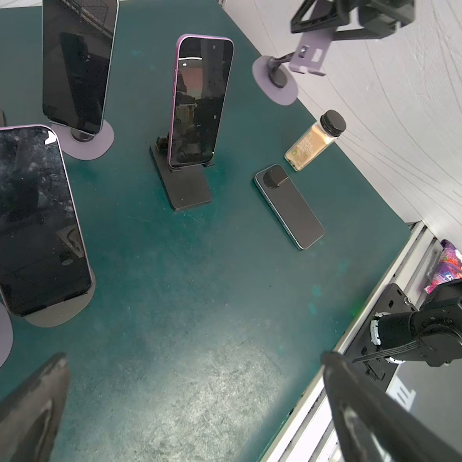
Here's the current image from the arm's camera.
(1) If this shot were printed on clear film and looked at from the back, would the purple-edged phone at (203, 52) appear on the left or right of the purple phone at (5, 162)?
Solution: left
(2) Listing them left to right as the camera sees them, which should I name first, the purple phone at (5, 162) or the purple-edged phone at (203, 52)?
Solution: the purple phone
